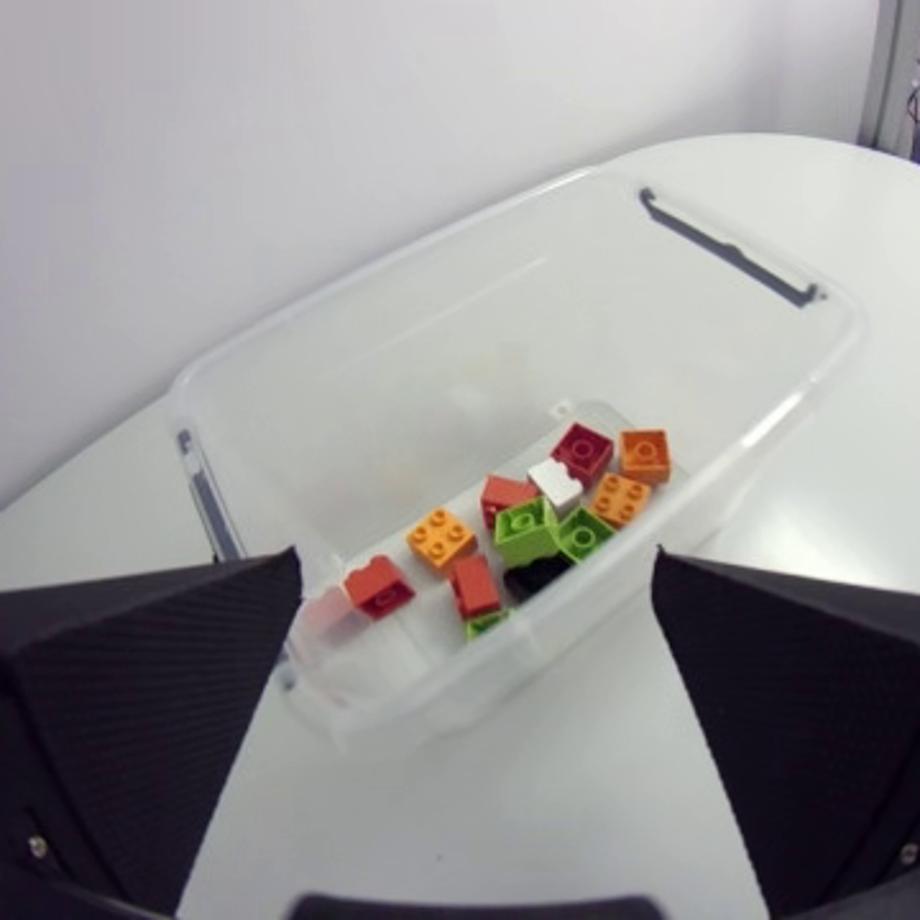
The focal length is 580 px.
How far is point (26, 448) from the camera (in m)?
0.44
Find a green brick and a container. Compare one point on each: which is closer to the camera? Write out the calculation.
Green brick: pixel (525, 525), depth: about 33.2 cm
Container: pixel (591, 307), depth: about 37.0 cm
Depths: 33.2 < 37.0
Closer: green brick
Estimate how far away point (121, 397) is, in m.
0.49
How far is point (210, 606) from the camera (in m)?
0.07
